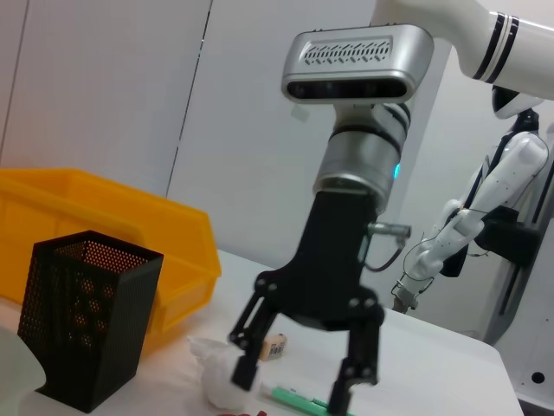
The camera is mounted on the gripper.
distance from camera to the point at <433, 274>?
Estimated at 1989 mm.
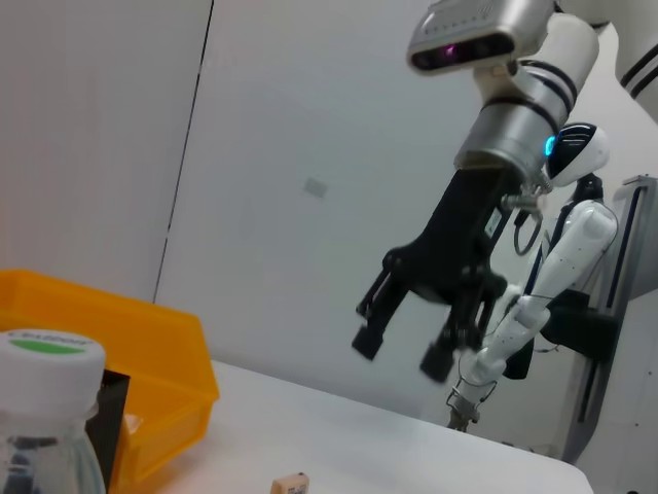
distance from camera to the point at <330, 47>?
Estimated at 835 mm.
